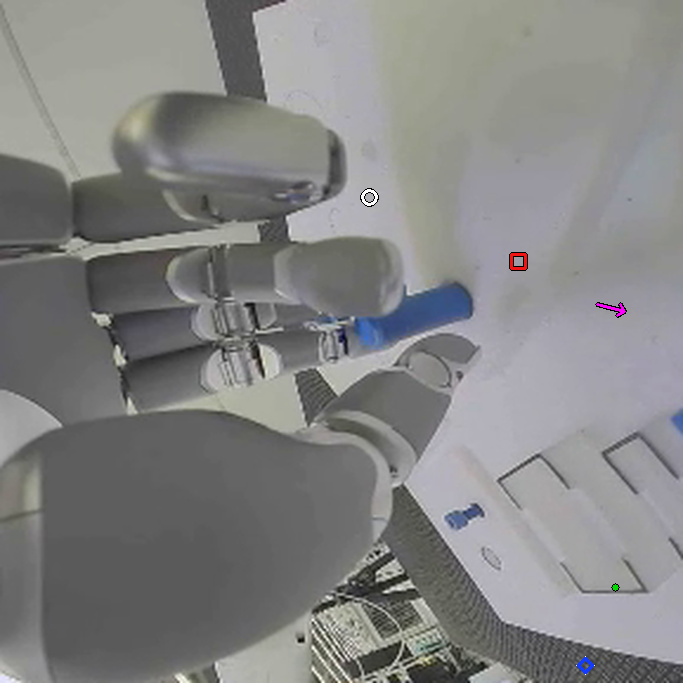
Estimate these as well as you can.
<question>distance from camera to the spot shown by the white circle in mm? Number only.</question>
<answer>173</answer>
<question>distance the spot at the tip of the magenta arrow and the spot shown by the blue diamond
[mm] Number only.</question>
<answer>265</answer>
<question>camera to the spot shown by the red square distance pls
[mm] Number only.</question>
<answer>116</answer>
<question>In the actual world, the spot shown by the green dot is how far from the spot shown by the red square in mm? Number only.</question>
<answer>136</answer>
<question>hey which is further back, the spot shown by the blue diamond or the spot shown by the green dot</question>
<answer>spot shown by the blue diamond</answer>
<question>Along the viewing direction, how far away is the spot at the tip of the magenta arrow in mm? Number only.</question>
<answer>88</answer>
